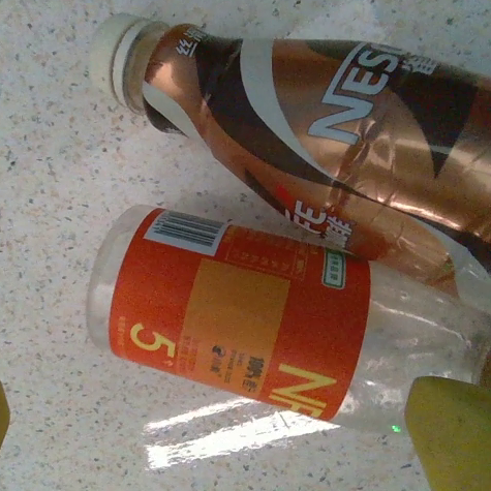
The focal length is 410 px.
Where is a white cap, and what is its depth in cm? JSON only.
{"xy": [116, 36], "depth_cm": 13.9}
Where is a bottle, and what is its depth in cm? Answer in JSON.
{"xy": [389, 150], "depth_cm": 9.8}
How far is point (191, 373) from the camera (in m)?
0.131
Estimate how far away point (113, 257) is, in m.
0.130
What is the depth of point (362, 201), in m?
0.106
